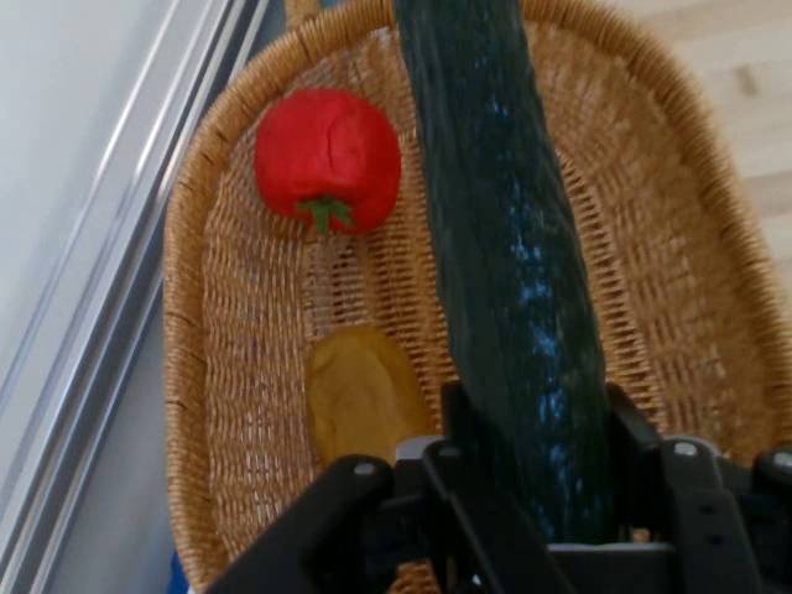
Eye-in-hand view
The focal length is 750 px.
### Can you estimate how far the basket near (198, 321) is from the brown potato near (359, 396)? A rough figure will do.
Roughly 0.09 m.

### To grasp the red pepper, what opening width is needed? A rough figure will do.
Roughly 0.07 m.

### distance from camera to the cucumber? A rough figure will do.
Roughly 0.15 m.

### depth of the red pepper
A rough figure will do.
Roughly 0.36 m.

